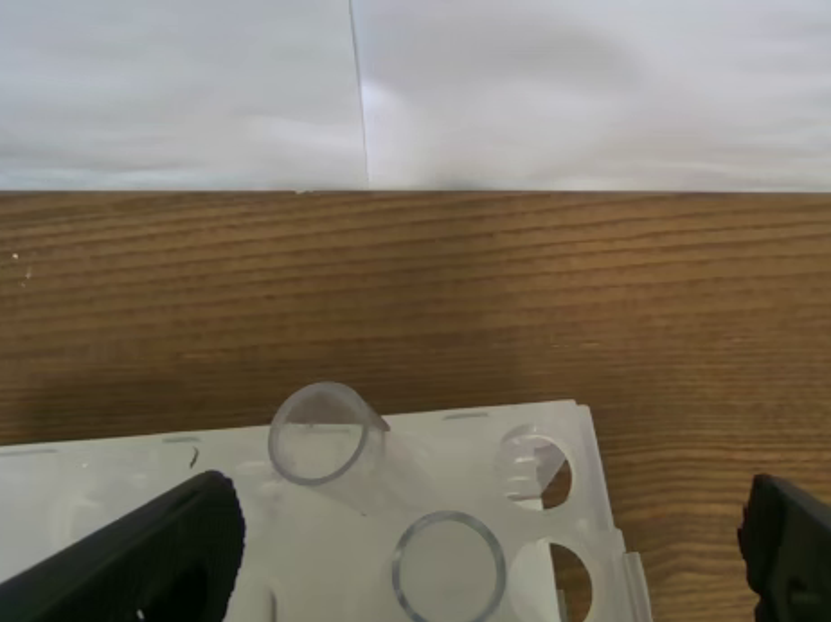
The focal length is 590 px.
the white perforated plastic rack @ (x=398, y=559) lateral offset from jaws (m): left by 0.020
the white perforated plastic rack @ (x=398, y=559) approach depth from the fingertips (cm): 1.2
